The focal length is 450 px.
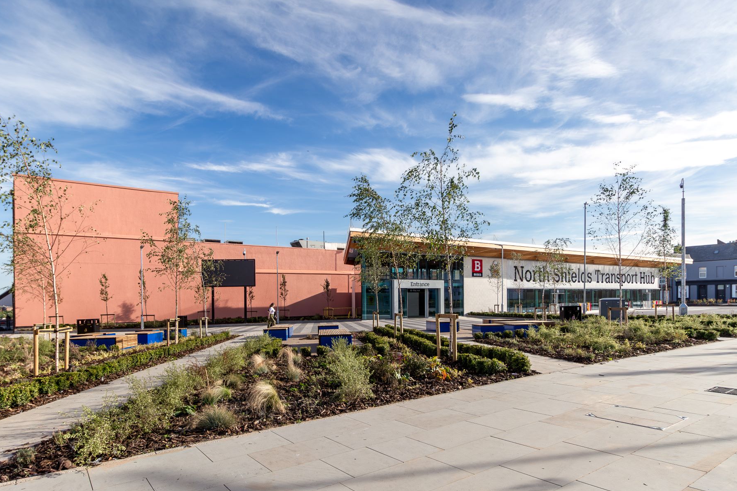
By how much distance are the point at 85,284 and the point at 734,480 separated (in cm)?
3511

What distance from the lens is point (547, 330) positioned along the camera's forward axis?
1639 cm

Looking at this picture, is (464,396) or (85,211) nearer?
(464,396)

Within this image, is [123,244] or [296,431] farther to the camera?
[123,244]

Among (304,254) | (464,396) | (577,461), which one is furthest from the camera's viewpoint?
(304,254)

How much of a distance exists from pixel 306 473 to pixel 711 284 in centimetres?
8680

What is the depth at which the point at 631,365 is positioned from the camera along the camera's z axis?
38.5 ft

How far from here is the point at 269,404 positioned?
24.3 ft

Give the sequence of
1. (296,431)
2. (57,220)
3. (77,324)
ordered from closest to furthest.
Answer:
(296,431) < (77,324) < (57,220)

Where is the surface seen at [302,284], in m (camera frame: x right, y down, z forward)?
(-6.06, 3.59, 40.99)

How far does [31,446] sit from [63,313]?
95.6 ft

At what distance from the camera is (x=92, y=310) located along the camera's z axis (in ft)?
101

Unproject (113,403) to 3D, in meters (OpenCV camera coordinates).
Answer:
(-4.64, 2.88, 8.06)

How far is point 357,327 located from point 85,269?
1950 centimetres

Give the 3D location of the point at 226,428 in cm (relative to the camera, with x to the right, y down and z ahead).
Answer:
(-205, 265, 643)

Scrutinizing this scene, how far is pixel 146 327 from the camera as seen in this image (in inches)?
1147

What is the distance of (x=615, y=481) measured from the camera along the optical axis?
14.6ft

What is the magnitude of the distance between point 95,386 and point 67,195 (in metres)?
25.3

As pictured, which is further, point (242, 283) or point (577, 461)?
point (242, 283)

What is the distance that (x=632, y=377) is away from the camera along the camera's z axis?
9922 millimetres

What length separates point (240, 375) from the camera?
9.97 m

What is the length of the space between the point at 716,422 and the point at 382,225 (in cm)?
1186

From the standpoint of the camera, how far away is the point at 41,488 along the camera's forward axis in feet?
15.1
